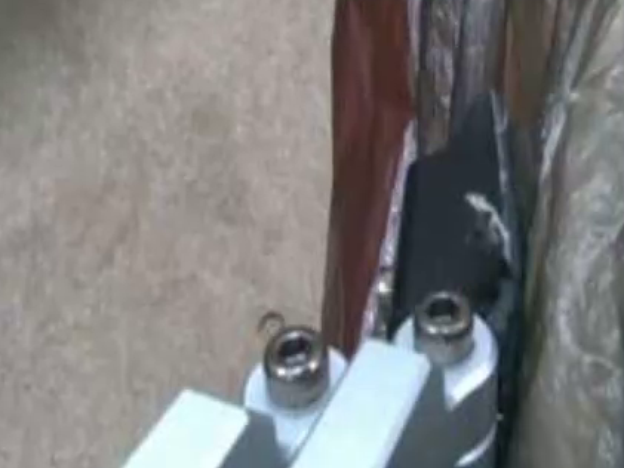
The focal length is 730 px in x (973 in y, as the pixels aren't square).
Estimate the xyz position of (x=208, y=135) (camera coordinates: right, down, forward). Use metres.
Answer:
(-0.062, -0.047, 0.469)

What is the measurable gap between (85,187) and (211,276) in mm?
84

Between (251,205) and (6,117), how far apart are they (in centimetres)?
14.8

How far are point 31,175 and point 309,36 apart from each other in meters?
0.18

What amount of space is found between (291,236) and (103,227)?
10.6 centimetres

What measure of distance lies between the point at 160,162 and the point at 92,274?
6.4 centimetres

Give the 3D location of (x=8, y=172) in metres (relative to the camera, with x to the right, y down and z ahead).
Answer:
(-0.170, -0.028, 0.450)

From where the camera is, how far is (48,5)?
494 mm

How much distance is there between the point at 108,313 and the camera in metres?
0.42

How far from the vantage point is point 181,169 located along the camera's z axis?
1.508 ft

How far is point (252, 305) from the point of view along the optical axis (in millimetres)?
430

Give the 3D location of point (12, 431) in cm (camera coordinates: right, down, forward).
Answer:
(-14.6, 7.3, 40.0)

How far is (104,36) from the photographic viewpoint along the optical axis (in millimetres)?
489

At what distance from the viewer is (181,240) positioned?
44.3cm

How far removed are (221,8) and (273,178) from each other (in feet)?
0.35

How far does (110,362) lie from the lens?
41.6cm

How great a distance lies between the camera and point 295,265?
1.445ft

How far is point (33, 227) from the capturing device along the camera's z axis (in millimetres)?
439
